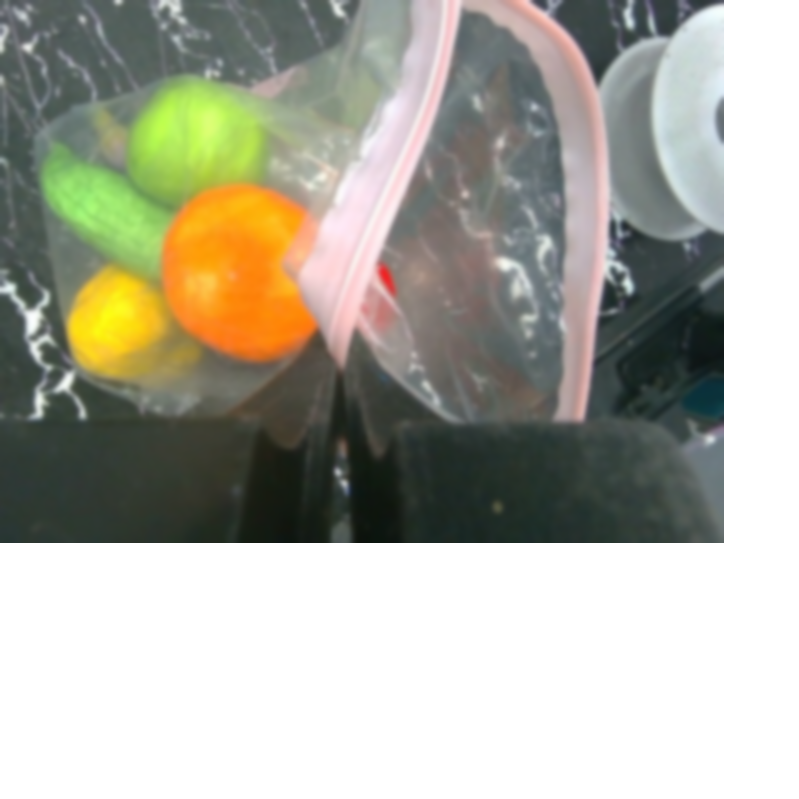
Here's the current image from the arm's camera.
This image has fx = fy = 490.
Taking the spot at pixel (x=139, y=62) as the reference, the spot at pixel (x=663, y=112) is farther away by 68mm.
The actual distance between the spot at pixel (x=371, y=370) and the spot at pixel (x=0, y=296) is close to 310mm.
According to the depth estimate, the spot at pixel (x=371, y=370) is 103mm from the camera.
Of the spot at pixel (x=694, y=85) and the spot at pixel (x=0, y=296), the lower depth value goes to the spot at pixel (x=0, y=296).
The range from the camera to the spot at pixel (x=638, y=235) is 481mm.
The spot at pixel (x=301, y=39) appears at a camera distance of 369mm.
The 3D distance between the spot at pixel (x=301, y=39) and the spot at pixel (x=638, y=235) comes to 363mm.
